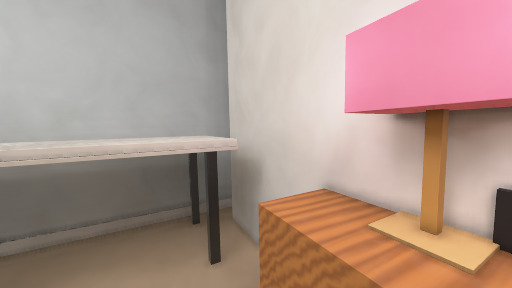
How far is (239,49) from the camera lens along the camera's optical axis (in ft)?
4.729

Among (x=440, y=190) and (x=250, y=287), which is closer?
(x=440, y=190)

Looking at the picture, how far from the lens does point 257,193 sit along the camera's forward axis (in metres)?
1.320

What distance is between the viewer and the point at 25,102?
1.308 meters

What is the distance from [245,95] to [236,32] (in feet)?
1.626

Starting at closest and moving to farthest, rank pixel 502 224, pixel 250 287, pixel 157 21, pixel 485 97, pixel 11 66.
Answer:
pixel 485 97 → pixel 502 224 → pixel 250 287 → pixel 11 66 → pixel 157 21

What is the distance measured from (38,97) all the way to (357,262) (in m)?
1.986

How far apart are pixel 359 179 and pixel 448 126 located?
27.8cm

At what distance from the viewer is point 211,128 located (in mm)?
1903

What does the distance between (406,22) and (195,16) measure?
1874mm

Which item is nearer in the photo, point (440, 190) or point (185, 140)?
point (440, 190)

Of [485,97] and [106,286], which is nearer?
[485,97]

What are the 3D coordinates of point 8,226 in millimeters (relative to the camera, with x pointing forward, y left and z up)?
(1307, 1629, -543)

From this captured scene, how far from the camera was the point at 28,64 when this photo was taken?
130.3 cm

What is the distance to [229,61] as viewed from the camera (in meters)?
1.625

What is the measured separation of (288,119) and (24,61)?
1.749 meters

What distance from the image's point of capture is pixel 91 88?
57.59 inches

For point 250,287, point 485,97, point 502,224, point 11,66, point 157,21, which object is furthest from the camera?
point 157,21

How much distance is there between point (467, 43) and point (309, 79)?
1.878 ft

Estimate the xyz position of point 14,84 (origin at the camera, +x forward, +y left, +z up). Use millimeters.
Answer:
(1280, 1557, 384)

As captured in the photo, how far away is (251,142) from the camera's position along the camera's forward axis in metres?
1.356

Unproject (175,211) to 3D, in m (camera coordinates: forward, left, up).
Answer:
(1.772, 0.718, -0.602)

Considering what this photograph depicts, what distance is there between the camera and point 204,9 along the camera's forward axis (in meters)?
1.804
